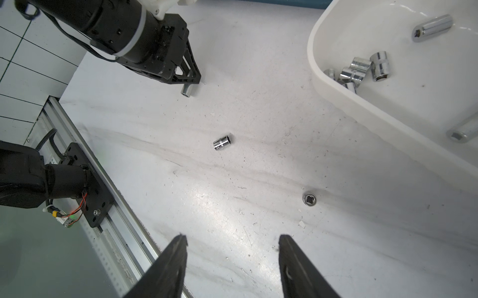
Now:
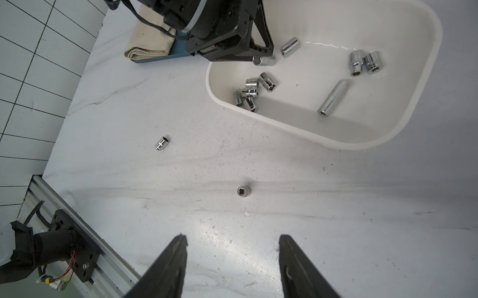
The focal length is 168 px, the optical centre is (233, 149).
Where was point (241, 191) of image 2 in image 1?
[309, 199]
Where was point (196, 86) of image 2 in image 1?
[268, 47]
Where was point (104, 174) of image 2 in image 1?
[130, 120]
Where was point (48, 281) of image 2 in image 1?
[56, 214]
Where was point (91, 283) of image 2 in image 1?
[100, 231]
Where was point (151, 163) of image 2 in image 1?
[190, 126]
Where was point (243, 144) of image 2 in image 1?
[318, 140]
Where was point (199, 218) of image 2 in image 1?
[238, 208]
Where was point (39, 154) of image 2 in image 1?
[59, 75]
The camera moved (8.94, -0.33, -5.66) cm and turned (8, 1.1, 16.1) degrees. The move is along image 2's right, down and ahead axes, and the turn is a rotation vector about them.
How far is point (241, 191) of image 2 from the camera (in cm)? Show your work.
In image 1: (309, 199)
Lens distortion: small
Corrected for the turn = (309, 199) rotated by (-8, -1.1, -16.1) degrees = (323, 201)
Disparity in x = 323 - 241 = 82 px
Pixels from centre = 323 - 233 = 90 px
Depth = (focal length · move right - pixels from centre · move ahead) / disparity = (168 · 8.94 - 90 · (-5.66)) / 82 = (1501.92 - (-509.4)) / 82 = 2011.32 / 82 = 24.5 cm
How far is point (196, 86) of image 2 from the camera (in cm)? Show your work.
In image 1: (268, 47)
Lens distortion: small, but non-square pixels can throw off triangulation
Depth ≈ 34.7 cm
